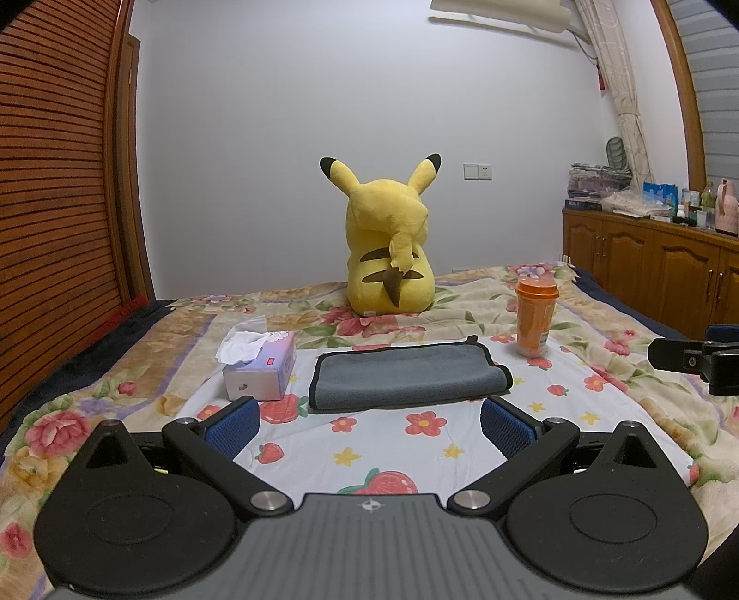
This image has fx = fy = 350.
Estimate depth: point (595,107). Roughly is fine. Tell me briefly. Roughly 1.6 m.
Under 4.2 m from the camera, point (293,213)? yes
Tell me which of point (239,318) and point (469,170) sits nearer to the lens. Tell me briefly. Point (239,318).
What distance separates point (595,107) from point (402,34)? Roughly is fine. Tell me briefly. I get 1.3 m.
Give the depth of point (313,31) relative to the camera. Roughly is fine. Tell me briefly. 1.4 m.
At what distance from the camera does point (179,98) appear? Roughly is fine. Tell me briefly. Roughly 1.4 m.
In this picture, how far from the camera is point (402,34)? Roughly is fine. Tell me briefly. I'd estimate 1.4 m.
